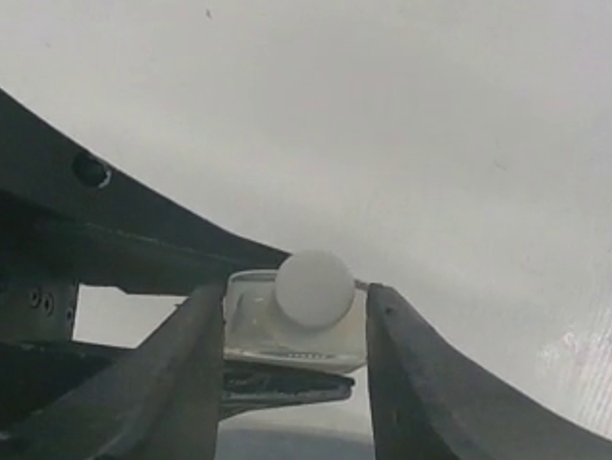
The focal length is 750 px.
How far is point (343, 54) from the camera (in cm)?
48.8
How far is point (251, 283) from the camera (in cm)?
17.8
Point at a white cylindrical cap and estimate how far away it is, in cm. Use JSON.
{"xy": [312, 287], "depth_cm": 17.0}
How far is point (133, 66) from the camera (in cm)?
53.5
